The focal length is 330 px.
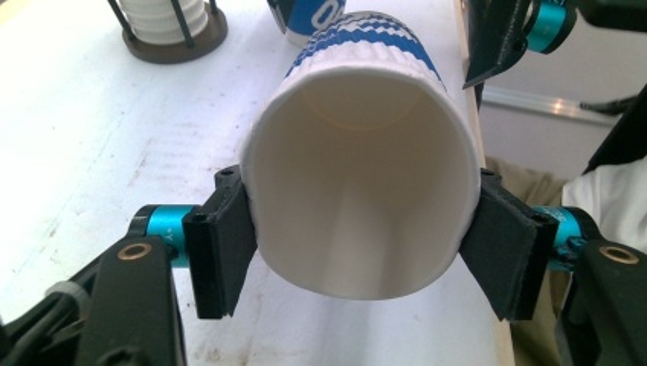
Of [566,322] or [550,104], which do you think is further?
[550,104]

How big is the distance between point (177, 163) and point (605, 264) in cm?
26.4

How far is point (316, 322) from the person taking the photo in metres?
0.197

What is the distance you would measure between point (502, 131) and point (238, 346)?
1.070 metres

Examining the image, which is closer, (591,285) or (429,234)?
(591,285)

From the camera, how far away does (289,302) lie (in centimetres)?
20.3

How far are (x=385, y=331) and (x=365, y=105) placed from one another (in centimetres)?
13.1

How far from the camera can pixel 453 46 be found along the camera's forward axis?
1.162 feet

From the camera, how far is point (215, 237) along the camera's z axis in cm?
7.6

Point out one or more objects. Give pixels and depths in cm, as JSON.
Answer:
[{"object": "cup", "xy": [359, 189], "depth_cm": 14.1}]

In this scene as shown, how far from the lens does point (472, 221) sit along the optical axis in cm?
9.3

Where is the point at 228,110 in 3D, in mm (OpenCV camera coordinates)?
(-86, -65, 297)

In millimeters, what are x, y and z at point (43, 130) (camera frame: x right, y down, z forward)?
(-241, -45, 282)

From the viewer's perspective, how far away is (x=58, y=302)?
64 mm

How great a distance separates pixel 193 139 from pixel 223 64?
10.0 centimetres

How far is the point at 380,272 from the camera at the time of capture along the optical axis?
0.115 m

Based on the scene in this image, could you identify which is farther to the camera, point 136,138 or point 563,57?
point 563,57

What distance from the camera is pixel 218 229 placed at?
77mm
